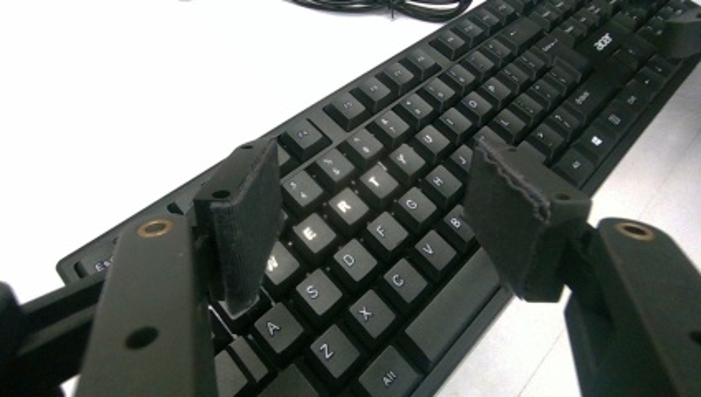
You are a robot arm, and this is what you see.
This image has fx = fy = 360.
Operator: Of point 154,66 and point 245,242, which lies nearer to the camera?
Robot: Between point 154,66 and point 245,242, the lens is nearest to point 245,242.
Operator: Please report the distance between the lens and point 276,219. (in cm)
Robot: From where the picture was taken, point 276,219 is about 11.2 centimetres away.
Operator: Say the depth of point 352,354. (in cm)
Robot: From the viewpoint of this photo, point 352,354 is 12.6 centimetres away.
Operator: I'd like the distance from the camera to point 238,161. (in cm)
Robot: The distance between the lens and point 238,161 is 9.5 centimetres.
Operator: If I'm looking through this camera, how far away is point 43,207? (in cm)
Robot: The distance from the camera to point 43,207 comes out to 15.9 centimetres.
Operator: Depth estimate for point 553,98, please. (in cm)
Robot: Point 553,98 appears at a camera distance of 20.0 centimetres.
